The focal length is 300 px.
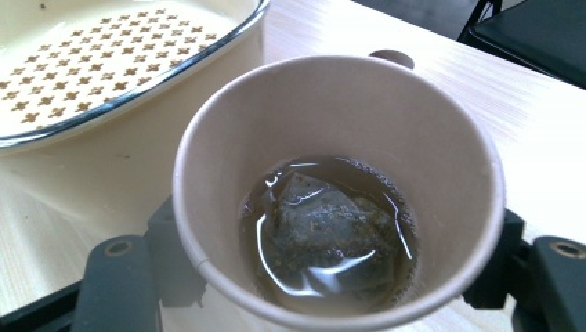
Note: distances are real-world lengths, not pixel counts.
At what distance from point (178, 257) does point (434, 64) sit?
32.1 centimetres

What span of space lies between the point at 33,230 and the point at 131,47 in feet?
0.51

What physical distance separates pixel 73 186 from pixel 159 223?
6.4cm

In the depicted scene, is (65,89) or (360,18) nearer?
(65,89)

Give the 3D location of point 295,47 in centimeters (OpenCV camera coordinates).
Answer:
(0.3, -13.5, 34.3)

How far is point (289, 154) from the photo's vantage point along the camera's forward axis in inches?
4.95

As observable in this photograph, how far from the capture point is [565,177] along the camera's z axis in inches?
8.65

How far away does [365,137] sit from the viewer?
11.3 centimetres

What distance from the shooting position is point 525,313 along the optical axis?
0.216 feet

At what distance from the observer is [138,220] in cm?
14.8

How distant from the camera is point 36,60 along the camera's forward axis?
0.16m

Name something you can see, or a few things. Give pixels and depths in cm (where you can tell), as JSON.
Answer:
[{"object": "cup", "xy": [332, 118], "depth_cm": 11.1}, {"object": "tea bag", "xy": [325, 228]}]

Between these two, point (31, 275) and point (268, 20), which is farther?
point (268, 20)

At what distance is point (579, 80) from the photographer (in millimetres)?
648

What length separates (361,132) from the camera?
11.2 cm

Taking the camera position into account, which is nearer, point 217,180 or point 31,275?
point 217,180

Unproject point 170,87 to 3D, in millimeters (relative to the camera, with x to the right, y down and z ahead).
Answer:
(-42, -27, 103)

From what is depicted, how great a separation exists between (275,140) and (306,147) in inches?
0.65
